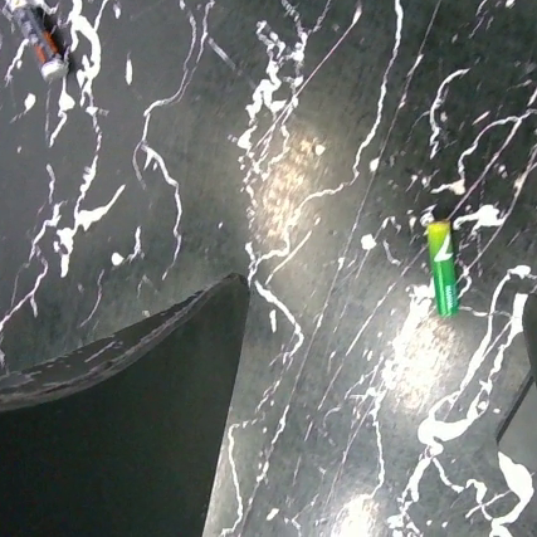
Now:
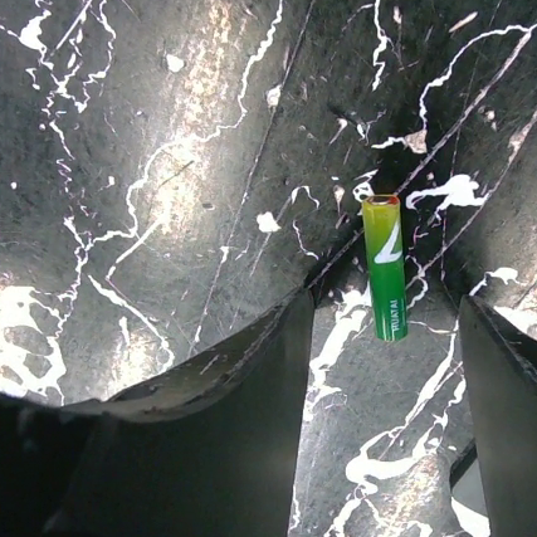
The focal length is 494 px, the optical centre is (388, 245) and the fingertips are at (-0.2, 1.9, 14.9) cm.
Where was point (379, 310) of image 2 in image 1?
[439, 294]
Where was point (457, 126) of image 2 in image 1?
[482, 176]
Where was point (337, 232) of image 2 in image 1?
[411, 246]
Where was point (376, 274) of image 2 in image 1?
[436, 270]
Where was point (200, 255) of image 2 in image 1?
[325, 265]
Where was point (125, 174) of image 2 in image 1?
[285, 214]
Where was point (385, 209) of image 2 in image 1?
[440, 225]
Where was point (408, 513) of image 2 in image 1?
[466, 472]
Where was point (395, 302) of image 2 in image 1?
[449, 287]
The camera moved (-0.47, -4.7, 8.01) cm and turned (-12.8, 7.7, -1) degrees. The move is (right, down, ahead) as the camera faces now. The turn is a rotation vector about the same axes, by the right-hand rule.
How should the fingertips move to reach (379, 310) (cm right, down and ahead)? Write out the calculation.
In image 1: (439, 294)
Lens distortion: small
With the camera's turn undone = (439, 294) rotated by (12.8, -7.7, 1) degrees = (372, 183)
Parallax in y = 183 - 310 = -127 px
Pixels from centre = 183 - 245 = -62 px
Depth = (focal length × move down - pixels from centre × move ahead) / parallax = (494 × (-4.7) - (-62) × 8.01) / (-127) = (-2321.8 - (-496.62)) / (-127) = -1825.18 / (-127) = 14.4 cm
Right of the camera = (x - centre x) × depth / focal length = (379 - 388) × 14.4 / 494 = -0.3 cm
Down from the camera = (y - centre y) × depth / focal length = (310 - 245) × 14.4 / 494 = 1.9 cm
From the fingertips = (right, down, depth) - fingertips = (-0.3, 1.9, 14.4) - (-0.2, 1.9, 14.9) = (-0.1, 0.0, -0.5) cm
If I closed now, would that point be between the fingertips? yes
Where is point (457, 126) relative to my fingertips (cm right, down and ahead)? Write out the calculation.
In image 1: (482, 176)
Lens distortion: small
With the camera's turn undone = (482, 176) rotated by (12.8, -7.7, 1) degrees = (420, 61)
Parallax in y = 61 - 126 = -65 px
Pixels from centre = 61 - 245 = -184 px
Depth = (focal length × move down - pixels from centre × move ahead) / parallax = (494 × (-4.7) - (-184) × 8.01) / (-65) = (-2321.8 - (-1473.84)) / (-65) = -847.96 / (-65) = 13.0 cm
Right of the camera = (x - centre x) × depth / focal length = (457 - 388) × 13.0 / 494 = 1.8 cm
Down from the camera = (y - centre y) × depth / focal length = (126 - 245) × 13.0 / 494 = -3.1 cm
From the fingertips = (right, down, depth) - fingertips = (1.8, -3.1, 13.0) - (-0.2, 1.9, 14.9) = (2.0, -5.0, -1.9) cm
If I closed now, would that point be between the fingertips? no
